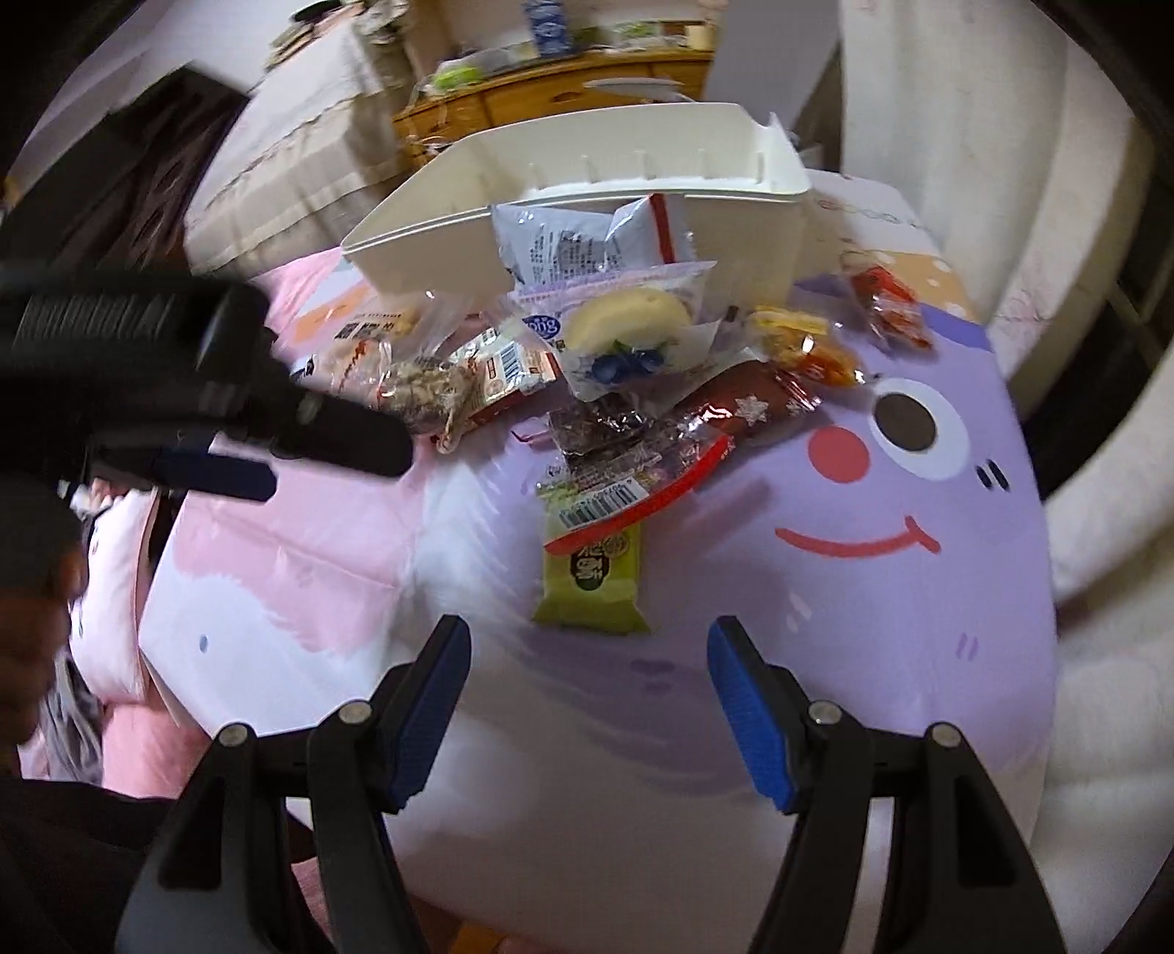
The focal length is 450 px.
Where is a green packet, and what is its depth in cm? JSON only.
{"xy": [593, 584], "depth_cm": 17.6}
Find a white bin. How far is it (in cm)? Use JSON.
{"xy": [438, 220], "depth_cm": 22.3}
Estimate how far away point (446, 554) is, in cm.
21.8
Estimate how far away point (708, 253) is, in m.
0.21
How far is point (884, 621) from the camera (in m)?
0.16
